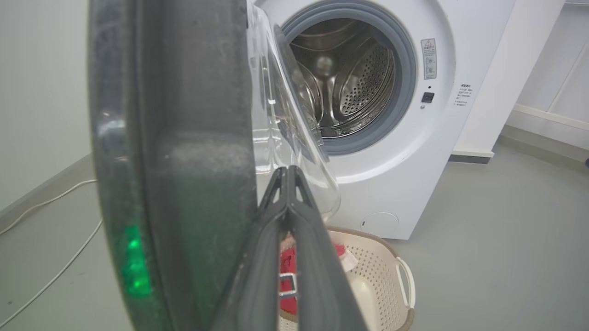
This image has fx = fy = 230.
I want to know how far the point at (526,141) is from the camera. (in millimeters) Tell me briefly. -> The camera is 1323 mm from the point at (526,141).
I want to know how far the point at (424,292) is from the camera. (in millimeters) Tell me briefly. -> The camera is 604 mm from the point at (424,292).
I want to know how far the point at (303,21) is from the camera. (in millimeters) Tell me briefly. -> The camera is 448 mm from the point at (303,21).
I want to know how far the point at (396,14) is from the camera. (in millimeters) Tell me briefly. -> The camera is 427 mm from the point at (396,14).
